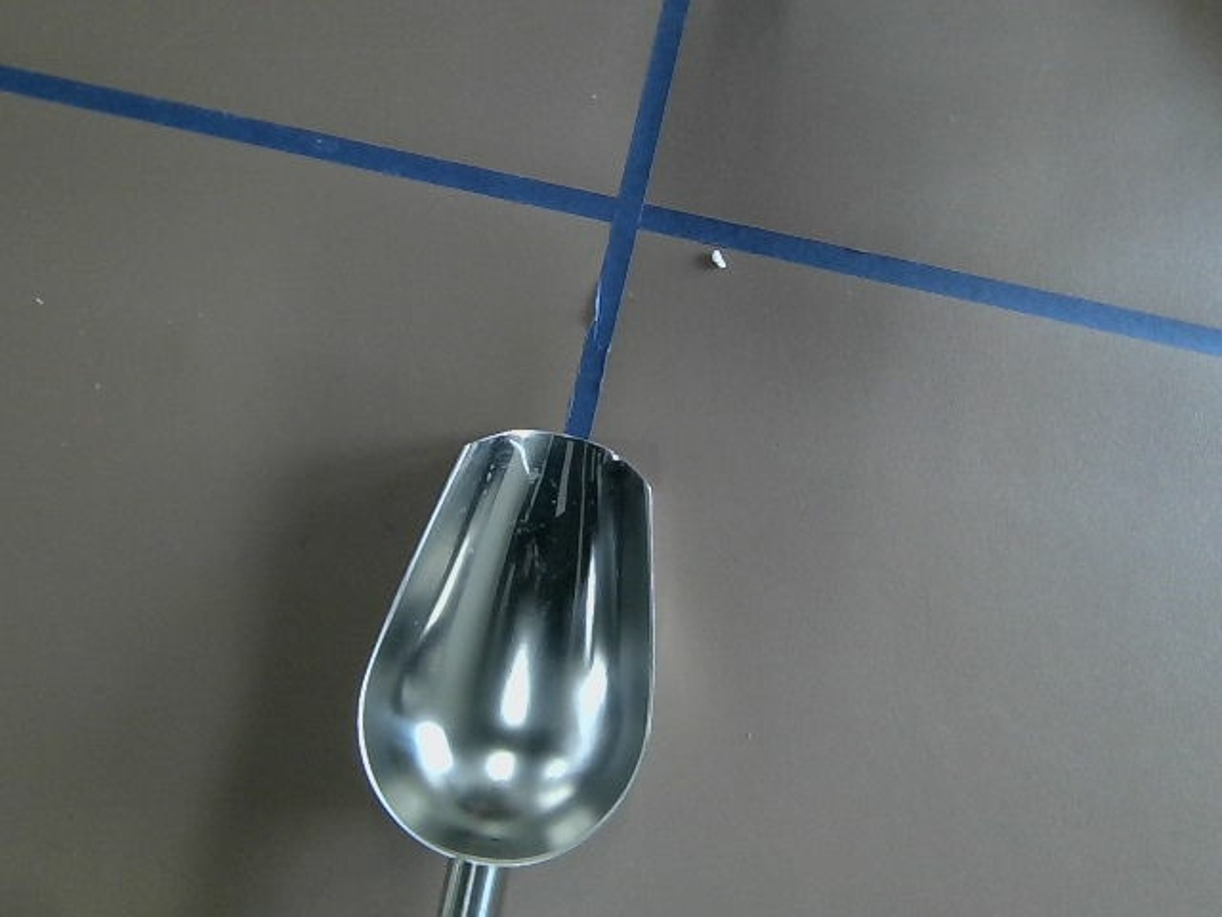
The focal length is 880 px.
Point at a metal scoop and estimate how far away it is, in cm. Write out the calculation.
Location: (506, 660)
Edges: (456, 858), (594, 443)
Apparent size = sqrt((594 - 456)^2 + (858 - 443)^2) = 437 px
Actual size: about 15.1 cm
Distance = focal length * actual size / apparent size = 880 * 15.1 / 437 = 30.4 cm
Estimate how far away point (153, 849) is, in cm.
33.7
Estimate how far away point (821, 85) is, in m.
0.346
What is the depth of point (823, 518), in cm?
34.1
